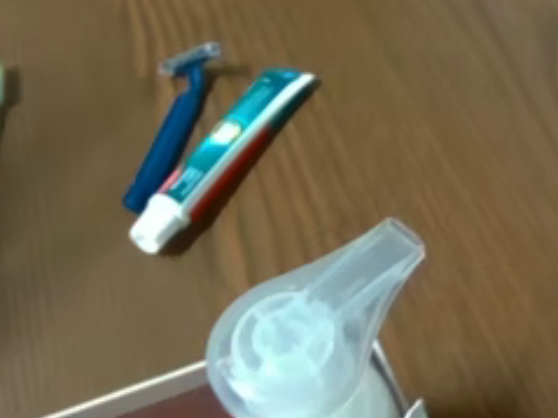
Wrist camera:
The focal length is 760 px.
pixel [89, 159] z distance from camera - 457 mm
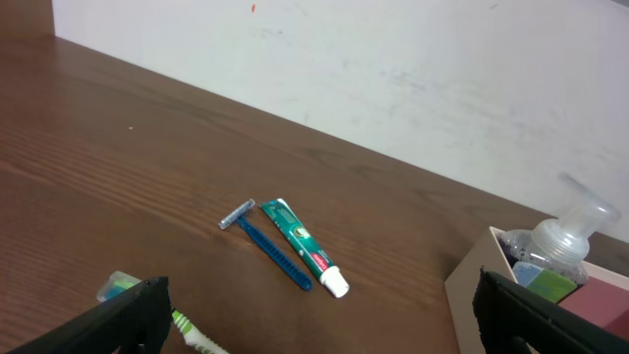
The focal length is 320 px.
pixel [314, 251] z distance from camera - 323 mm
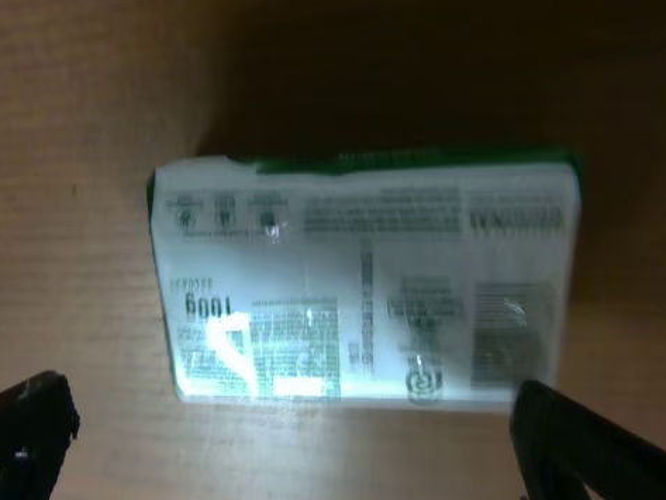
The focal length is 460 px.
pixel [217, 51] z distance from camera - 110 mm
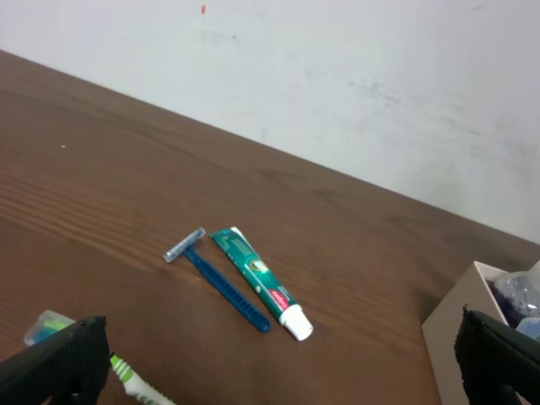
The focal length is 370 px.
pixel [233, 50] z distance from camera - 557 mm
